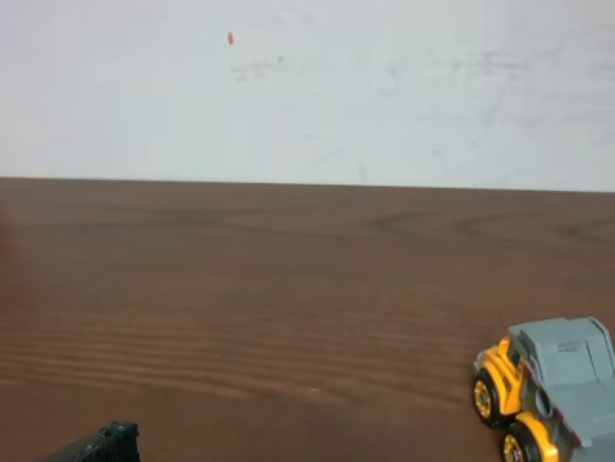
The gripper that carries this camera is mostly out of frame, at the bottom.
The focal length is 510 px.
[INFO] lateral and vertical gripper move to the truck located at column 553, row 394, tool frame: Right: 8.9 centimeters and down: 9.0 centimeters
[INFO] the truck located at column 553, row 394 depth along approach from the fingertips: 12.5 centimeters
